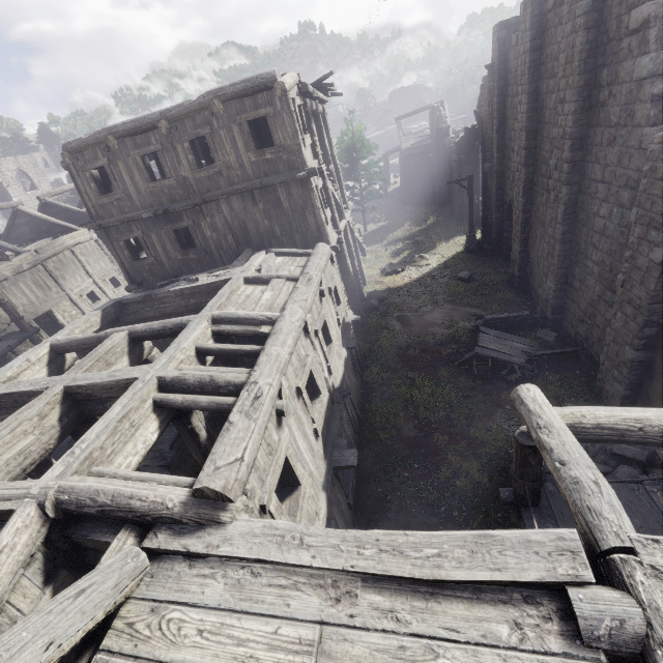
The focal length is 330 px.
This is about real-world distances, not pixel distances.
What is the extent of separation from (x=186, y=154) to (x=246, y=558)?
43.1 ft

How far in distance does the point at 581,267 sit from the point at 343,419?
31.8ft

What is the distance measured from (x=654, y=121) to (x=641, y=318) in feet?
14.7

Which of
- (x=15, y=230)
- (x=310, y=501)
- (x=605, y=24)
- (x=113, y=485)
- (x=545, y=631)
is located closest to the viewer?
(x=545, y=631)

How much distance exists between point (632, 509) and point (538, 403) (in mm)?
3228

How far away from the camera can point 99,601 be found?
9.98 ft

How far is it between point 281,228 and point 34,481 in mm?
10688

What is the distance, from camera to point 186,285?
10258mm

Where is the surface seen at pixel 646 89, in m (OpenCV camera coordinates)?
(7.19, -5.51, 7.55)

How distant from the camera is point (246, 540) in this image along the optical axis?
139 inches

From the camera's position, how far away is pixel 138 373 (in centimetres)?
610

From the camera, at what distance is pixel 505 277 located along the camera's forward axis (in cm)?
1861

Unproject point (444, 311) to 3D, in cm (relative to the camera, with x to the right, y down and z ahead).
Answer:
(585, -104, 1709)

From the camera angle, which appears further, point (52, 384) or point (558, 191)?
point (558, 191)

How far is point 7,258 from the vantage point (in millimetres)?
19359

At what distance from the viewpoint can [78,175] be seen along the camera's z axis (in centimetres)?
1304

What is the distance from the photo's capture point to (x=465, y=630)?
2578 mm

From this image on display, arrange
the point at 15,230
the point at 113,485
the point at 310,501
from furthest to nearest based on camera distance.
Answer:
1. the point at 15,230
2. the point at 310,501
3. the point at 113,485

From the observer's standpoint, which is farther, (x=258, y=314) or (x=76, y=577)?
(x=258, y=314)

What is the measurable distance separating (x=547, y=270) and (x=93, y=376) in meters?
15.2

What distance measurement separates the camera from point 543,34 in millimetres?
12125

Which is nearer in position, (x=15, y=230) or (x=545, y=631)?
(x=545, y=631)

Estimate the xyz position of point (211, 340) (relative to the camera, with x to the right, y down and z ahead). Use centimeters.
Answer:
(-275, 20, 761)
